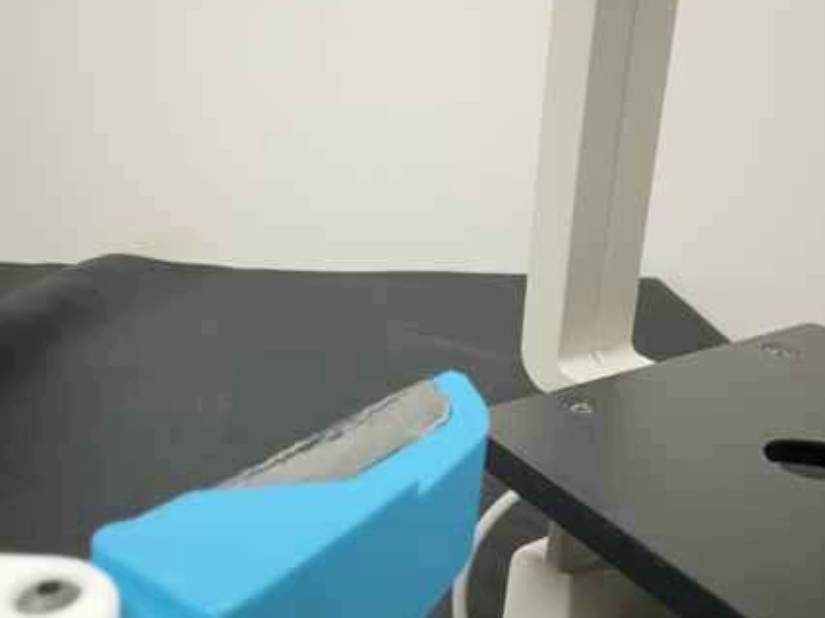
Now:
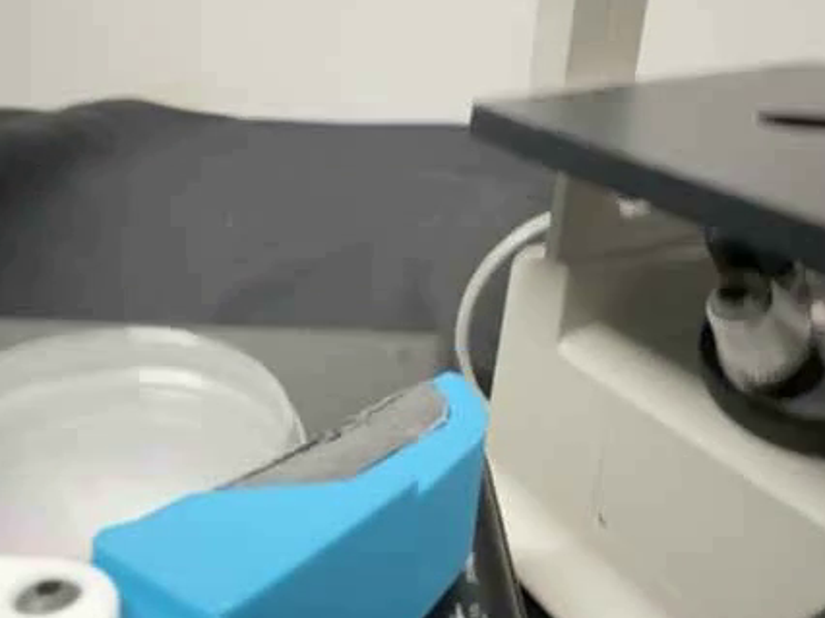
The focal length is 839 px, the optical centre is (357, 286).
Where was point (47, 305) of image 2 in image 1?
[23, 528]
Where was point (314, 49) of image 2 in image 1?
[305, 202]
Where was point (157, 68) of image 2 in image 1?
[149, 223]
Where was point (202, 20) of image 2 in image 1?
[194, 177]
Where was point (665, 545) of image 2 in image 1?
out of view
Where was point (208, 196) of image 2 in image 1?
[197, 373]
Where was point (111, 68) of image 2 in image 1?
[103, 224]
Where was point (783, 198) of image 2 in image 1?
out of view
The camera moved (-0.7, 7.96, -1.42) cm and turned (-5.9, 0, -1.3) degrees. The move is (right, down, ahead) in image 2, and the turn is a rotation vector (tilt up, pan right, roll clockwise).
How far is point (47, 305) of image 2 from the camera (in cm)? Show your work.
In image 1: (23, 528)
Lens distortion: small
With the camera's turn undone = (23, 528) rotated by (5.9, 0, 1.3) degrees = (26, 429)
Shift in y = 429 - 305 = 124 px
Pixels from centre = 429 - 286 = 143 px
Depth = (focal length * move down - pixels from centre * move ahead) / shift = (839 * 7.96 - 143 * (-1.42)) / 124 = (6678.44 - (-203.06)) / 124 = 6881.5 / 124 = 55.5 cm
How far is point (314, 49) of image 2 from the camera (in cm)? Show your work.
In image 1: (305, 202)
Lens distortion: small
With the camera's turn undone = (305, 202) rotated by (5.9, 0, 1.3) degrees = (307, 112)
Shift in y = 112 - 49 = 63 px
Pixels from centre = 112 - 286 = -174 px
Depth = (focal length * move down - pixels from centre * move ahead) / shift = (839 * 7.96 - (-174) * (-1.42)) / 63 = (6678.44 - 247.08) / 63 = 6431.36 / 63 = 102.1 cm
